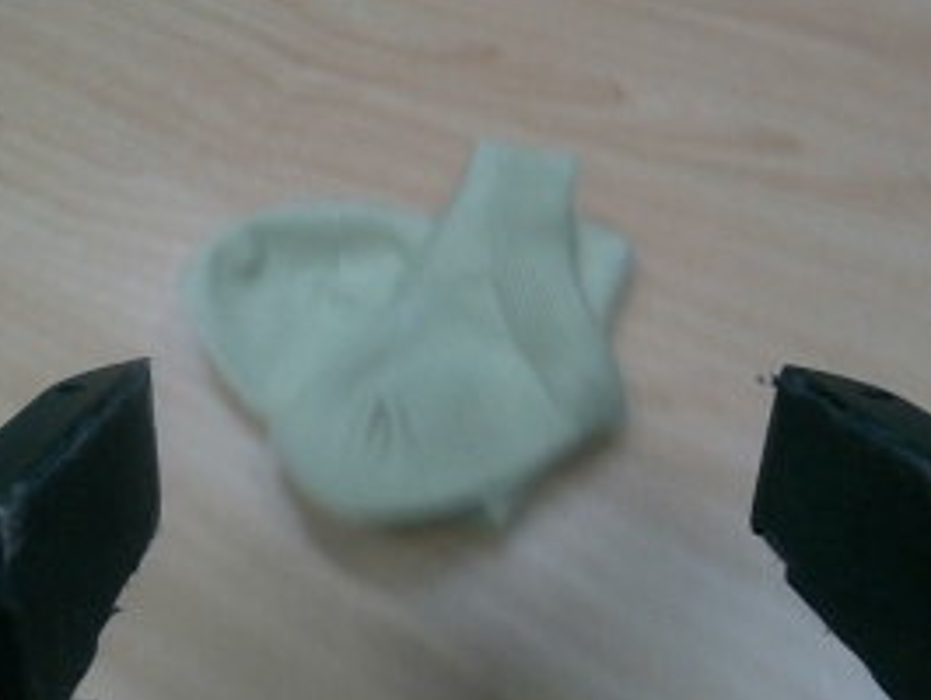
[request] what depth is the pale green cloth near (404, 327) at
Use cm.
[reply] About 18.5 cm from the camera.
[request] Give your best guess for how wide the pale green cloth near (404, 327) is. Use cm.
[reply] About 9.3 cm.
